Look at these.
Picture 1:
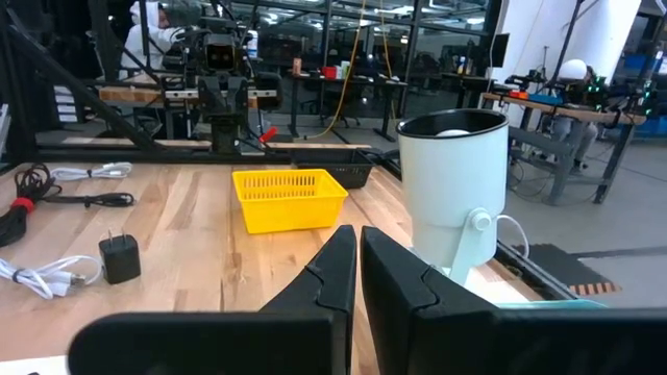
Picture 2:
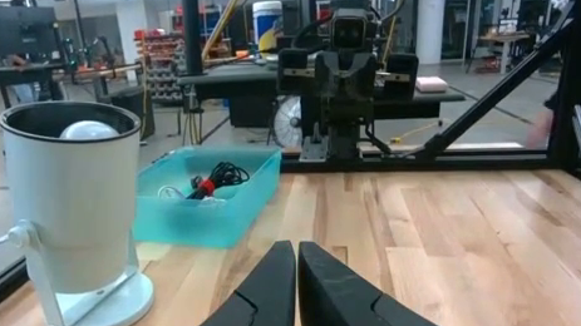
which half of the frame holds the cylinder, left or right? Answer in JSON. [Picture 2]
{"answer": "left"}
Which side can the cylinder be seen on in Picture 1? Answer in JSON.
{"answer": "right"}
